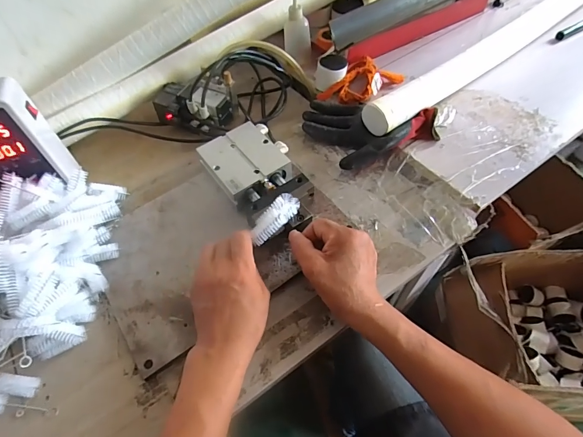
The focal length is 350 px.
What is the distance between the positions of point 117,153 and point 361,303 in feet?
1.585

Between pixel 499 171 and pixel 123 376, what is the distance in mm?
557

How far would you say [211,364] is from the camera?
336 millimetres

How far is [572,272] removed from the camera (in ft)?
3.422

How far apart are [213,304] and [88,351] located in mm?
184

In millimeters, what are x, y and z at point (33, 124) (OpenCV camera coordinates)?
(-338, -123, 440)

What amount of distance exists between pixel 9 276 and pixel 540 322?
1150 millimetres

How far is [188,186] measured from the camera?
0.525 metres

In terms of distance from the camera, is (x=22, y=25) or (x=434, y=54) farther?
(x=434, y=54)

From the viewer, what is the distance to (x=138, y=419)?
363mm

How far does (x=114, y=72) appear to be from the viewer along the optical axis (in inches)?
22.02

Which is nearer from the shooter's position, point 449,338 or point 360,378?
point 360,378

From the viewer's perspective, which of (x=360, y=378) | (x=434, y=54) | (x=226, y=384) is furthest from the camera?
(x=434, y=54)

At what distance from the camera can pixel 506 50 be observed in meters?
0.634

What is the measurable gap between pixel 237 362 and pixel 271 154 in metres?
0.284

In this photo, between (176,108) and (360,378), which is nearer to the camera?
(360,378)

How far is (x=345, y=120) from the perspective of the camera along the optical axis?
0.566m

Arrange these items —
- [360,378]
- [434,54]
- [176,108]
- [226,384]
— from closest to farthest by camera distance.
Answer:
[226,384]
[360,378]
[176,108]
[434,54]

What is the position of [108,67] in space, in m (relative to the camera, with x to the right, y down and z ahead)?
(-0.298, -0.247, 0.553)

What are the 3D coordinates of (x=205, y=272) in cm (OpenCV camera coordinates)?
(-9.3, 5.8, 36.9)

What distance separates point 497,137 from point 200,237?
47.0cm

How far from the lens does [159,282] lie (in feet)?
1.438

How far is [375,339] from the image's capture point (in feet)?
1.174
